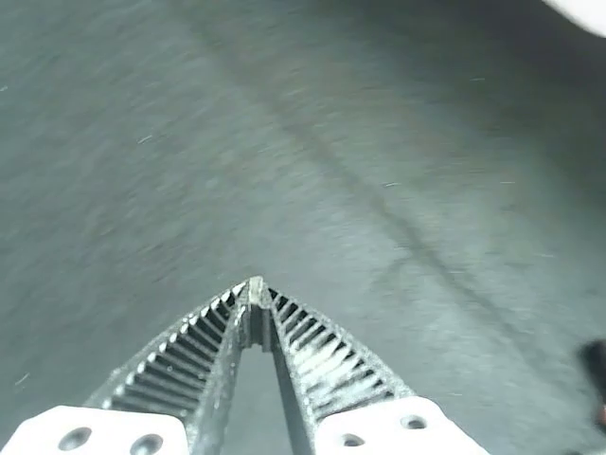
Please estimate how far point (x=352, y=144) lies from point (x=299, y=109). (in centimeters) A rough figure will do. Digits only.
4
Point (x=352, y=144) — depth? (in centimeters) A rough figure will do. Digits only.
23
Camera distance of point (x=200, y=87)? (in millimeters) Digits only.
232
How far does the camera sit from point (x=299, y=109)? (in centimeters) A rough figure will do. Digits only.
24
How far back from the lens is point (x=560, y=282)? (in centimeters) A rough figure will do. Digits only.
21
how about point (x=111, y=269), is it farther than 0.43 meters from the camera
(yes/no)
no
